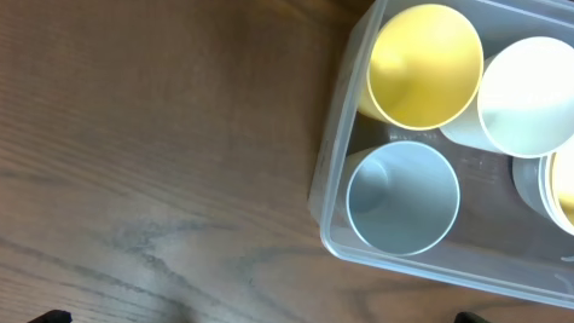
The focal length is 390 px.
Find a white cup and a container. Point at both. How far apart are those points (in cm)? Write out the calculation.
White cup: pixel (522, 119), depth ≈ 26.9 cm
Container: pixel (506, 254), depth ≈ 36.2 cm
Gap in the image plane ≈ 11.8 cm
Depth gap = 36.2 − 26.9 = 9.3 cm
Distance = √(gap in the image plane² + depth gap²) = √(11.8² + 9.3²) = 15.0 cm
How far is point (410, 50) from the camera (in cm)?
29.5
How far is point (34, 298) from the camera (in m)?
0.333
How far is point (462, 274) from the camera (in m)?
0.260
